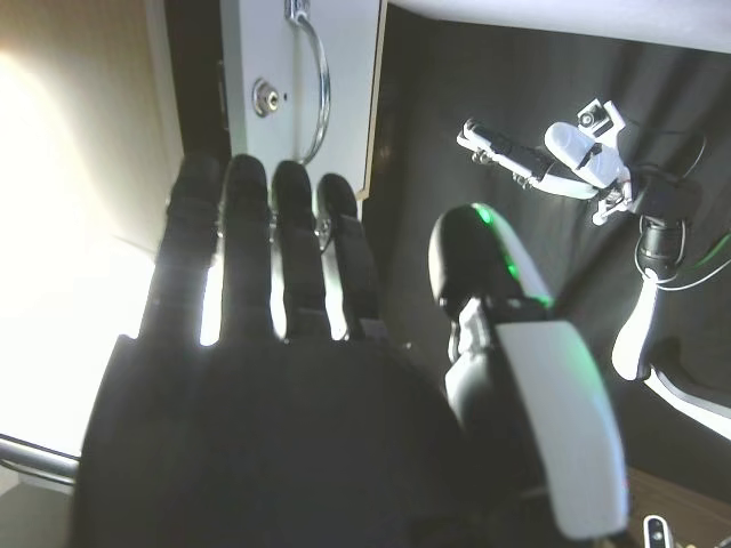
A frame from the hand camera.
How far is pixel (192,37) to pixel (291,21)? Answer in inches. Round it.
3 in
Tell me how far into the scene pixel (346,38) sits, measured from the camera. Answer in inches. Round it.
12 in
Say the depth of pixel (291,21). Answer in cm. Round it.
23 cm
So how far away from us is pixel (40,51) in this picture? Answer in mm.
208 mm
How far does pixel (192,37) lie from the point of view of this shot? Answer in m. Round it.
0.19 m
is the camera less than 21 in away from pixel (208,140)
Yes
